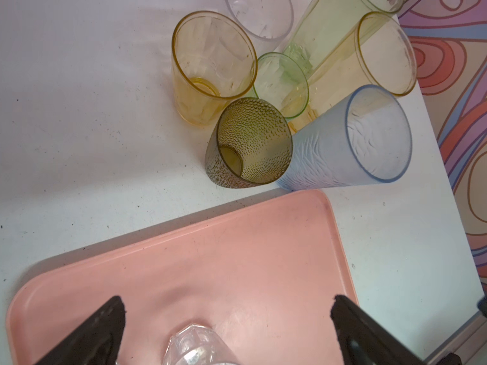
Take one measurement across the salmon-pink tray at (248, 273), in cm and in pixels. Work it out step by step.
Real size ≈ 39.3 cm
Opposite edges: (23, 286), (353, 286)
Size in the image = 353 − 23 = 330 px
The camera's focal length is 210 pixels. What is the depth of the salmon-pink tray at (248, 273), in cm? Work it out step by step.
Distance from the camera = focal length × real size ÷ size in the image = 210 × 39.3 ÷ 330 = 25.0 cm
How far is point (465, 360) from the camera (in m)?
0.381
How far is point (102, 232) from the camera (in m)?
0.227
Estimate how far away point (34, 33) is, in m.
0.232
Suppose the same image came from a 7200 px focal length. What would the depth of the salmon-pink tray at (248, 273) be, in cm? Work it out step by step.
Distance from the camera = focal length × real size ÷ size in the image = 7200 × 39.3 ÷ 330 = 857.5 cm
